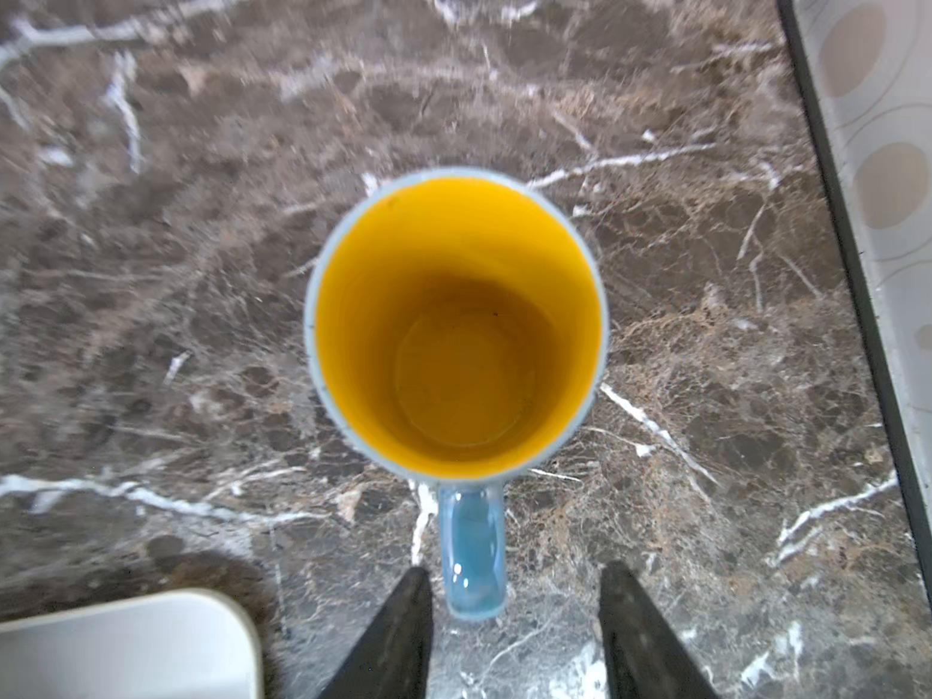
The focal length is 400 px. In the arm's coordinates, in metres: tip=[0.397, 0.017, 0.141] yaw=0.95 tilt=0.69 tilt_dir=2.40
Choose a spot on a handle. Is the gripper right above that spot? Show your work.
Handle: at (471, 508)
Where the gripper would land: (505, 562)
Error right in the picture ≈ -0.010 m
Error up in the picture ≈ 0.015 m
Picture right, in the arm's axes = (cos(yaw), sin(yaw)) = (cos(0.95), sin(0.95)) = (0.582, 0.813)
Picture up, in the arm's axes = (-sin(yaw), cos(yaw)) = (-0.813, 0.582)
Move = error right × picture right + error up × picture up = -0.010 × (0.582, 0.813) + 0.015 × (-0.813, 0.582) = (-0.018, 0.001) m
New position = tip + move = (0.397, 0.017) + (-0.018, 0.001) = (0.379, 0.018) m
Length of the move = √((-0.018)² + 0.001²) = 0.018 m
Lined up (within 0.02 m)? 0.018 < 0.02, so yes
